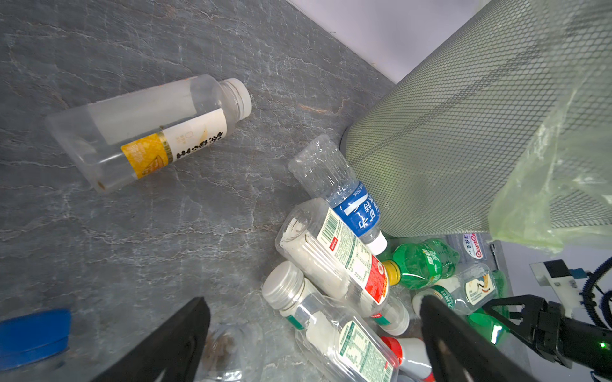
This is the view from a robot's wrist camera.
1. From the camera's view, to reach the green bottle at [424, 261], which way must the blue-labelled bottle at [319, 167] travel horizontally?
right
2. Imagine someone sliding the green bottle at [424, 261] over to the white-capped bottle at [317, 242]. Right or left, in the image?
left
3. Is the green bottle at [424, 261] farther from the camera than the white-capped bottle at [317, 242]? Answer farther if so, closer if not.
farther
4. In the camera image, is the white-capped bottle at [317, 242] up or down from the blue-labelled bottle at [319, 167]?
down
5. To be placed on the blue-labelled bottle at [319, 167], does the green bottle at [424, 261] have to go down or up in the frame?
up
